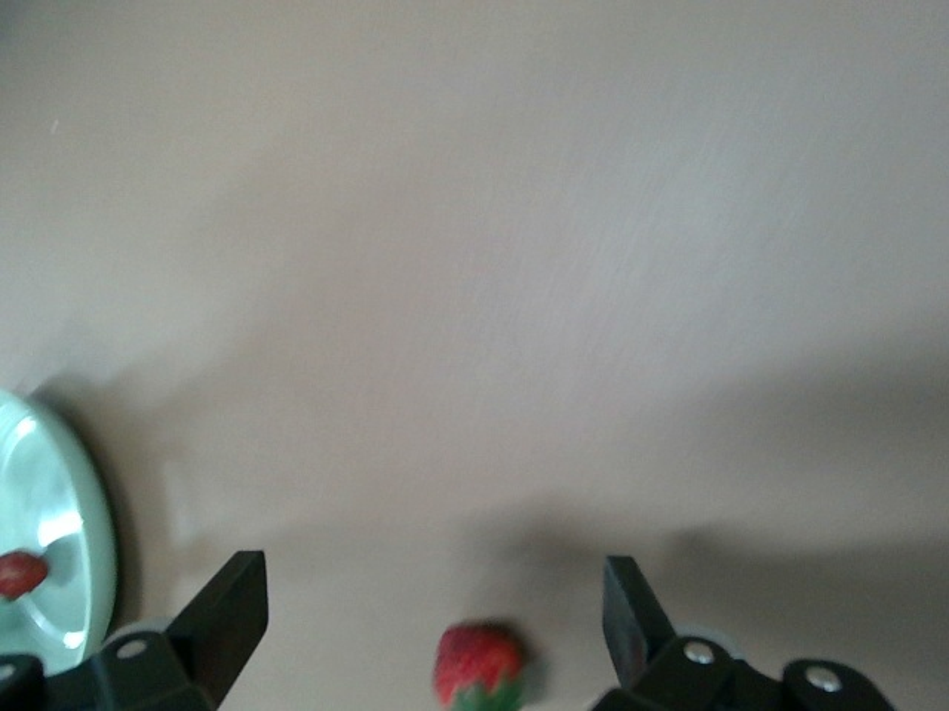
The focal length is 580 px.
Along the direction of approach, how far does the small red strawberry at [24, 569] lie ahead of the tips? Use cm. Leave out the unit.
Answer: 18.4
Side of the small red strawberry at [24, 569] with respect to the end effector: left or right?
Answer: left
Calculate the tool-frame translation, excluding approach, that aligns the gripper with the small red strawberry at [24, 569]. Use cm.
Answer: left: 27.1, down: 9.4
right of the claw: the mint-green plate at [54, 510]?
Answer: Nope
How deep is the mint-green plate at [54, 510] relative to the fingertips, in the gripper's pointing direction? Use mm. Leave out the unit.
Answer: 198
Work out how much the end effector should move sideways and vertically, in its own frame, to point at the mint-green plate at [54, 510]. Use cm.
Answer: left: 26.0, down: 6.1
